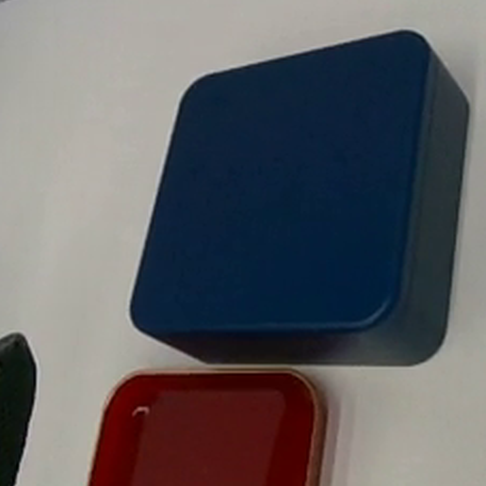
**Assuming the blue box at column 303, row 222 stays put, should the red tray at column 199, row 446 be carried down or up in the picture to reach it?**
up

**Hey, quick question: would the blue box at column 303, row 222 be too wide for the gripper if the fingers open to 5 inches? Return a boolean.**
true

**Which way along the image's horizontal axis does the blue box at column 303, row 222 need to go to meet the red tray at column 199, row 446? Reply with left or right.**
left

